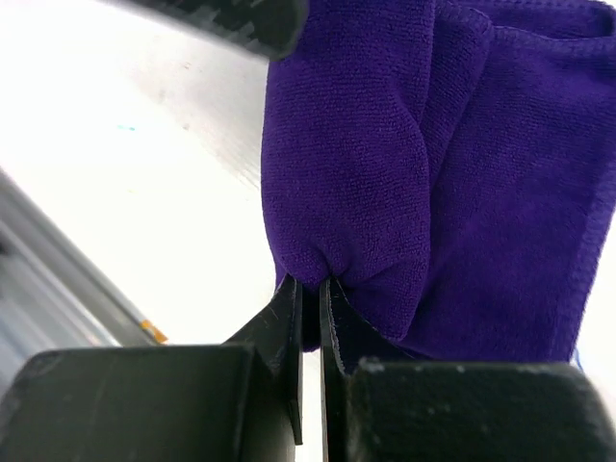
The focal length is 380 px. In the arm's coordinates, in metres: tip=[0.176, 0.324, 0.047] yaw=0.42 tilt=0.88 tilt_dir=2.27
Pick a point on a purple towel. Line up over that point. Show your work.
Purple towel: at (439, 166)
Where the gripper would land: (338, 270)
Gap right in the image ≈ 0.046 m
Gap up in the image ≈ 0.047 m
Image right, in the arm's axes = (cos(yaw), sin(yaw)) = (cos(0.42), sin(0.42)) = (0.913, 0.408)
Image up, in the arm's axes = (-sin(yaw), cos(yaw)) = (-0.408, 0.913)
Move = gap right * image right + gap up * image up = 0.046 * (0.913, 0.408) + 0.047 * (-0.408, 0.913) = (0.023, 0.062) m
Goal = tip + move = (0.176, 0.324) + (0.023, 0.062) = (0.199, 0.386) m
Length of the move = sqrt(0.023^2 + 0.062^2) = 0.066 m
Lined up already (within 0.02 m)? 0.066 >= 0.02, so no
